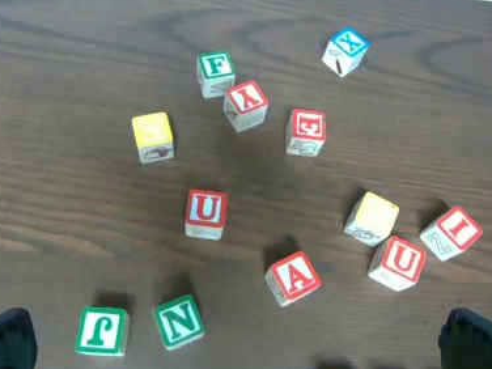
- If the plain cube at (369,224) and the block at (293,281) swapped places, on which side of the block at (293,281) would the plain cube at (369,224) then be in the image, right or left?
[A] left
[B] right
- A
- If you subtract the horizontal image position of the baseball-face cube at (245,105) from that of the plain cube at (369,224), measured from the left edge, is the result positive?
[A] yes
[B] no
- A
